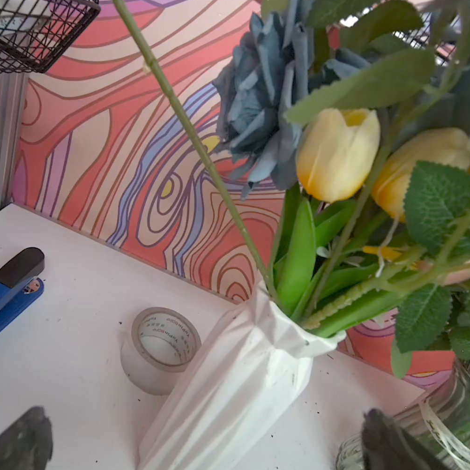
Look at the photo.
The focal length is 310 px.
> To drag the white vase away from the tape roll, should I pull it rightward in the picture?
yes
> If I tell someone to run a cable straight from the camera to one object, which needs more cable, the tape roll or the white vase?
the tape roll
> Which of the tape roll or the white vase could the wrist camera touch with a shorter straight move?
the white vase
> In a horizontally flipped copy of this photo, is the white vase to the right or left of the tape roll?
left
